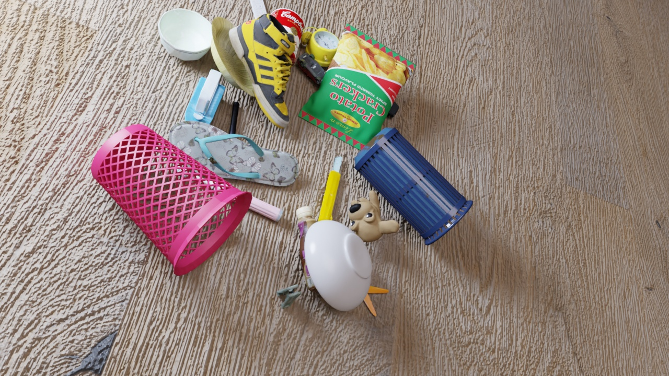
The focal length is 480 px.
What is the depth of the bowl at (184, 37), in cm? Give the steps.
Opposite edges: (159, 34), (212, 34)
True span across the line of sight ≈ 11.4 cm
Span in the image = 212 − 159 = 53 px
Distance = focal length × true span / span in the image = 480 × 11.4 / 53 = 103.2 cm
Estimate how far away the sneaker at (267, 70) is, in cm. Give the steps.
Opposite edges: (244, 22), (287, 124)
True span across the line of sight ≈ 23.9 cm
Span in the image = √((287 − 244)² + (124 − 22)²) = 111 px
Distance = focal length × true span / span in the image = 480 × 23.9 / 111 = 103.4 cm
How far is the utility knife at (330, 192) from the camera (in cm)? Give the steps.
Opposite edges: (339, 156), (324, 220)
True span across the line of sight ≈ 14.3 cm
Span in the image = √((339 − 324)² + (220 − 156)²) = 66 px
Distance = focal length × true span / span in the image = 480 × 14.3 / 66 = 104.0 cm
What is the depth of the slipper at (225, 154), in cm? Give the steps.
Opposite edges: (168, 135), (296, 177)
True span across the line of sight ≈ 26.8 cm
Span in the image = √((296 − 168)² + (177 − 135)²) = 135 px
Distance = focal length × true span / span in the image = 480 × 26.8 / 135 = 95.3 cm
